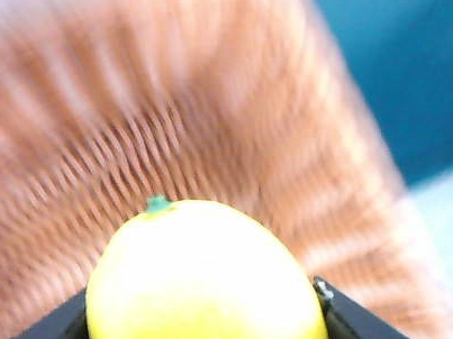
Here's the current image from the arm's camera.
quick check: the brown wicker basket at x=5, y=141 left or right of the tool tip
Left
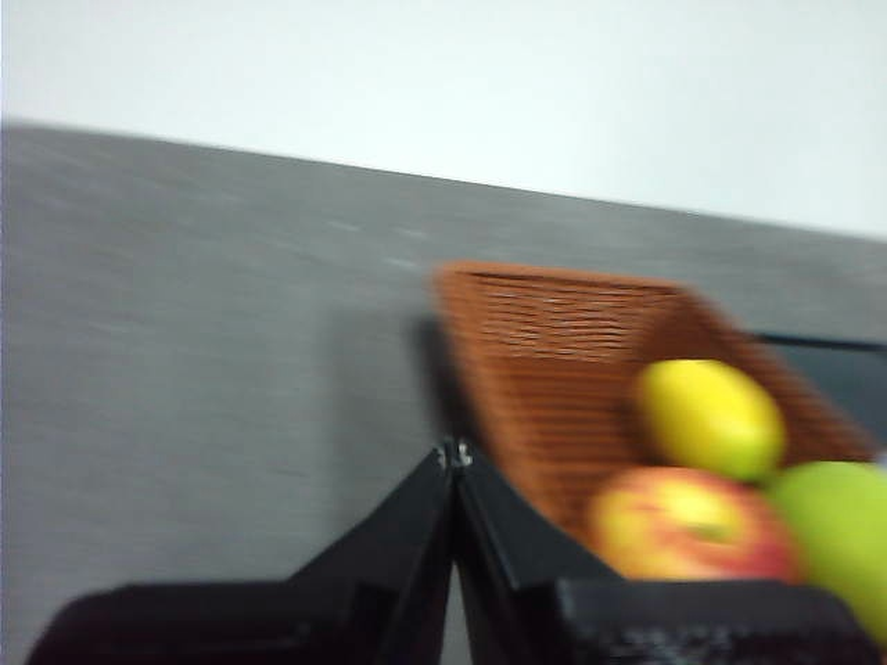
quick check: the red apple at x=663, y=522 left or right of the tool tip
Right
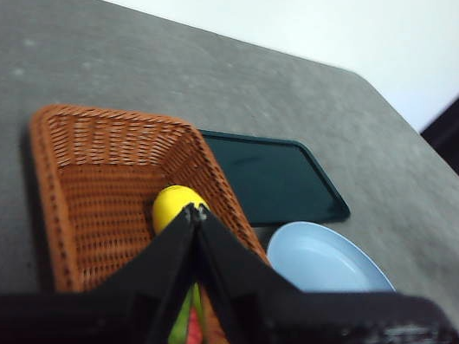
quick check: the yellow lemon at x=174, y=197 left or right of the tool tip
Left
